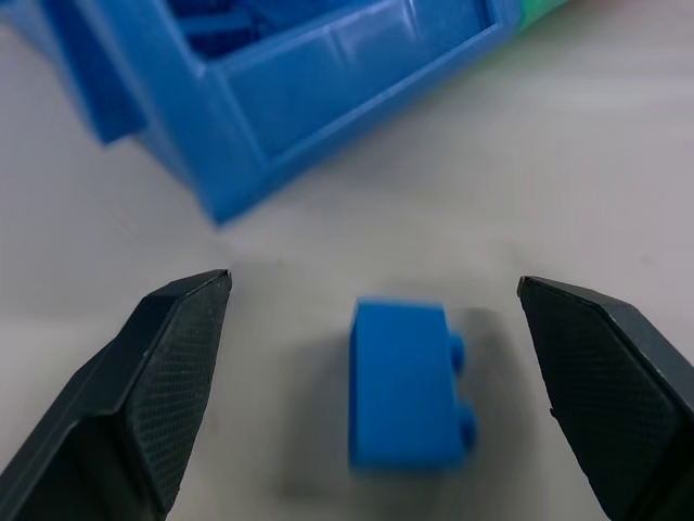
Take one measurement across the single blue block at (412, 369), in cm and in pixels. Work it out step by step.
Physical size ≈ 3.3 cm
Edges: (412, 303), (412, 470)
Size in the image = 470 - 303 = 167 px
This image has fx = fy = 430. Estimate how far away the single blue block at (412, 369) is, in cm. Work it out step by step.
Distance from the camera = focal length * physical size / size in the image = 430 * 3.3 / 167 = 8.5 cm
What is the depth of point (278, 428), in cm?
9.3
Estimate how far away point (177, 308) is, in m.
0.072
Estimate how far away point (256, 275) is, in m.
0.114
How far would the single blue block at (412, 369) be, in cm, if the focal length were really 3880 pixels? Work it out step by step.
Distance from the camera = focal length * physical size / size in the image = 3880 * 3.3 / 167 = 76.7 cm
